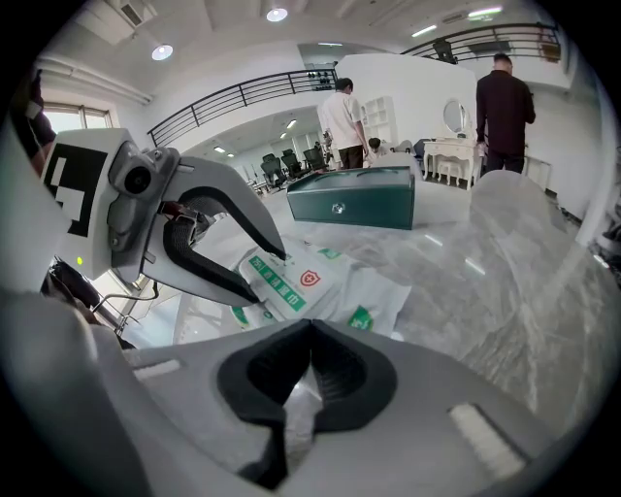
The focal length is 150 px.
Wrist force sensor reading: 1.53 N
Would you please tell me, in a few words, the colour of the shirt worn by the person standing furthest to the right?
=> Dark maroon.
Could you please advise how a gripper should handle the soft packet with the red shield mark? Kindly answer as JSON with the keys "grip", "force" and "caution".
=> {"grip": "pinch the packet securely near its middle or a firm edge", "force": "gentle", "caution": "avoid squeezing hard or tearing the wrapping"}
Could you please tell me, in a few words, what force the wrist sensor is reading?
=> 1.53 N
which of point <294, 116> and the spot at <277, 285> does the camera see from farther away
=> Probably point <294, 116>.
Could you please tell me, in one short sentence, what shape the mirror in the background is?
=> The mirror is oval.
